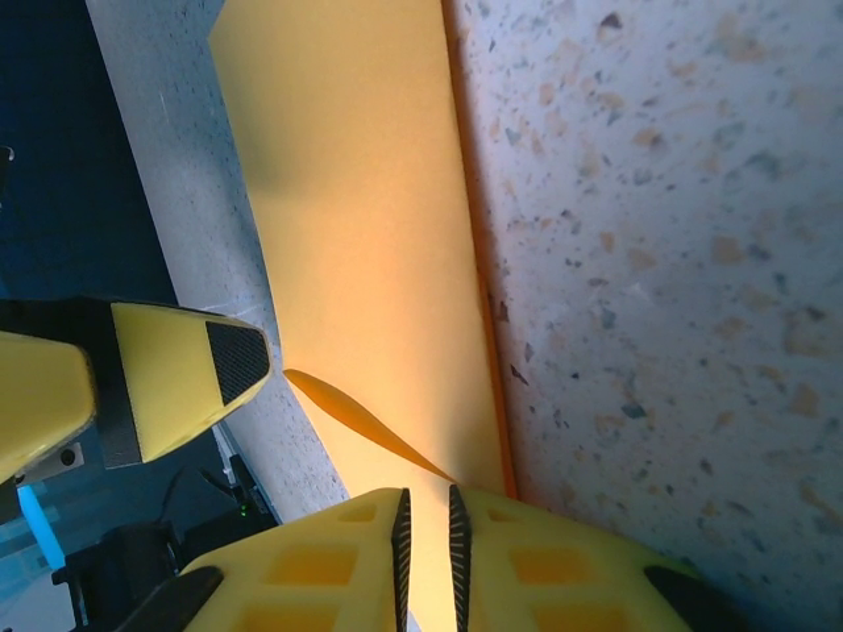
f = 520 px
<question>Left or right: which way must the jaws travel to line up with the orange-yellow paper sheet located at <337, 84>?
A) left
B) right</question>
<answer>A)</answer>
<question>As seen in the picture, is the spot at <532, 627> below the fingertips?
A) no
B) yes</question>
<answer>B)</answer>
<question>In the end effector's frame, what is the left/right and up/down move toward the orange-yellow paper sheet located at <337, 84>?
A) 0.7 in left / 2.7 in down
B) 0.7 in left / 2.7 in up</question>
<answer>B)</answer>
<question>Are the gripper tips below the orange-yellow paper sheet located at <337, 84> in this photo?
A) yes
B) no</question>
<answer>A)</answer>
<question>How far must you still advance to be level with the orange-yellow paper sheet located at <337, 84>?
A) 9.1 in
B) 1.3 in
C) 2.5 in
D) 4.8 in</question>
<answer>B)</answer>
